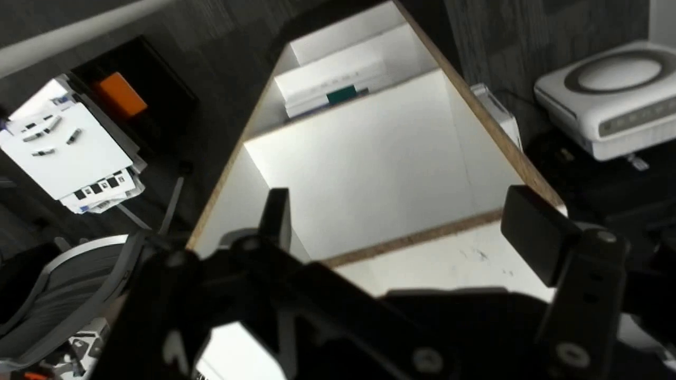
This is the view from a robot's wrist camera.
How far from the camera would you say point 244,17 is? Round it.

Looks like 134 centimetres.

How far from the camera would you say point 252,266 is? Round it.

Looks like 10 centimetres.

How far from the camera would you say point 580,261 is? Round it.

Looks like 9 centimetres.

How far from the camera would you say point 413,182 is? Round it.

Looks like 56 centimetres.

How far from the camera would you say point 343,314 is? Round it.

Looks like 8 centimetres.

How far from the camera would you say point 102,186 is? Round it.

Looks like 108 centimetres.

